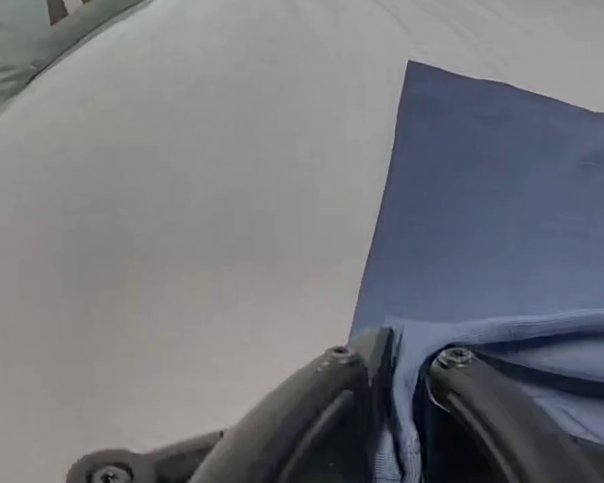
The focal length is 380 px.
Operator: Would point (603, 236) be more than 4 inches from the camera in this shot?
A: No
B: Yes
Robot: B
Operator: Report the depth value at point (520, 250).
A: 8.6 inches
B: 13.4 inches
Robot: A
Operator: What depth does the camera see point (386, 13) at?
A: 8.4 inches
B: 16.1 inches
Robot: B
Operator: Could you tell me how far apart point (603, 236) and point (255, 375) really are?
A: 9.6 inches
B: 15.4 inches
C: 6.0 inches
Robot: A
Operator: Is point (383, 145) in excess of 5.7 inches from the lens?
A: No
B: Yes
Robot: B
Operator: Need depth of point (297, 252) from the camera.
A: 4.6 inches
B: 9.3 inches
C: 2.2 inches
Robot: B
